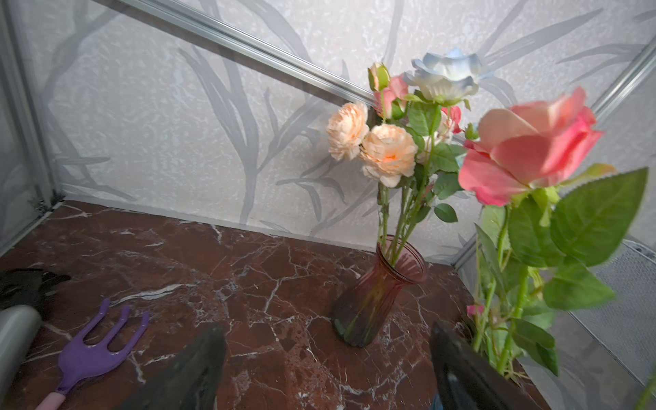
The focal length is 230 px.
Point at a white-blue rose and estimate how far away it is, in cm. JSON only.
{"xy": [445, 77], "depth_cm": 25.3}
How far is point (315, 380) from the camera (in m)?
0.40
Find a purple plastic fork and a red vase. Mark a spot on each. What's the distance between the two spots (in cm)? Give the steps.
Purple plastic fork: pixel (85, 360), depth ≈ 30.5 cm
Red vase: pixel (360, 309), depth ≈ 43.7 cm
Gap across the image ≈ 38.7 cm
Depth gap = 43.7 - 30.5 = 13.2 cm
Distance = √(gap across the image² + depth gap²) = √(38.7² + 13.2²) = 40.9 cm
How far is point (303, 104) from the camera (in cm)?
50.0
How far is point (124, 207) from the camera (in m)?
0.52
